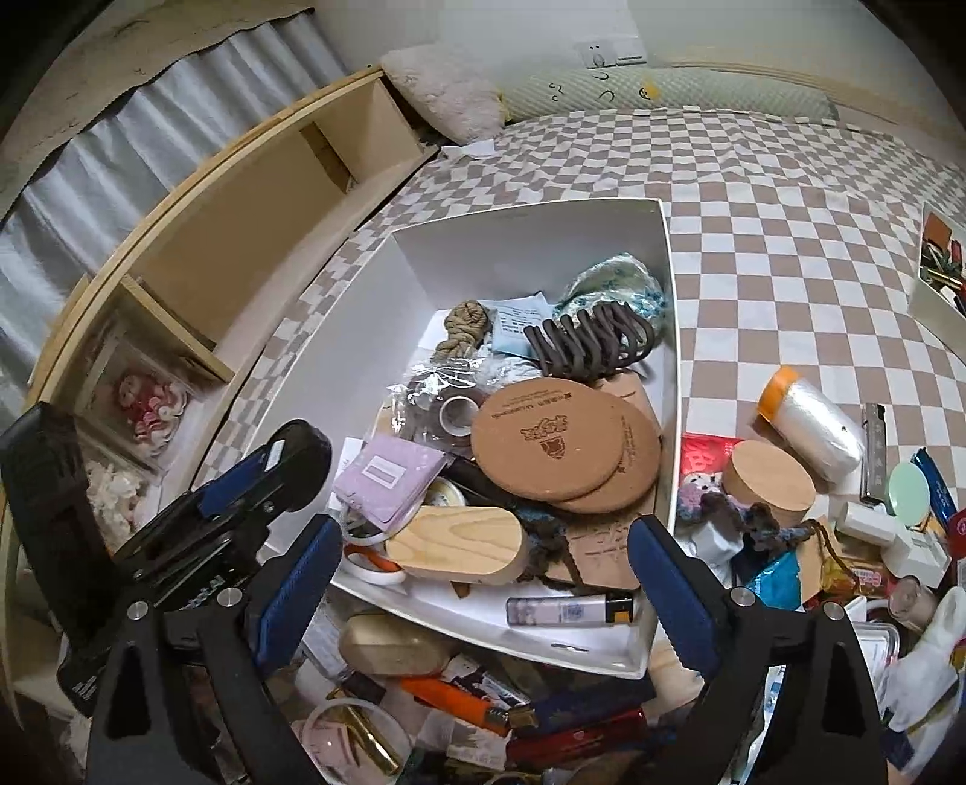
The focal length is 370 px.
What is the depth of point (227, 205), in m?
0.582
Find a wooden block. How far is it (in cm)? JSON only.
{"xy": [447, 543], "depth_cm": 21.4}
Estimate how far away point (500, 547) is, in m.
0.201
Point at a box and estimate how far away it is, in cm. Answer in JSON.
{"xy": [505, 252], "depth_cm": 33.3}
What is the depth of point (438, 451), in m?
0.250
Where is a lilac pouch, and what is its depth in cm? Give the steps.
Position in the image: (387, 480)
Edge pixels: (361, 514), (414, 443)
Apparent size = √((414 - 361)² + (514 - 443)²) = 89 px
Physical size ≈ 6.5 cm
Depth = focal length × physical size / apparent size = 370 × 6.5 / 89 = 27.0 cm
